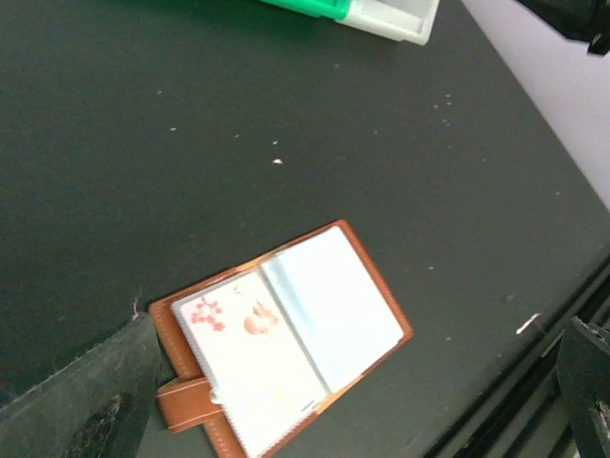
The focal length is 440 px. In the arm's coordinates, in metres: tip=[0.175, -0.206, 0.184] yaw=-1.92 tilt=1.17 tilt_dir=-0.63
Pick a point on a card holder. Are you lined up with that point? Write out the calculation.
Card holder: pixel (186, 405)
Spot straight below the gripper: (170, 433)
Offset right in the image ~ 0.003 m
Offset up in the image ~ 0.013 m
Image right, in the arm's axes = (cos(yaw), sin(yaw)) = (cos(-1.92), sin(-1.92)) = (-0.342, -0.940)
Image up, in the arm's axes = (-sin(yaw), cos(yaw)) = (0.940, -0.342)
Move = offset right * image right + offset up * image up = 0.003 * (-0.342, -0.940) + 0.013 * (0.940, -0.342) = (0.011, -0.007) m
New position = tip + move = (0.175, -0.206) + (0.011, -0.007) = (0.186, -0.213) m
Distance to move = sqrt(0.011**2 + (-0.007)**2) = 0.013 m
Lined up (within 0.02 m)? 0.013 < 0.02, so yes
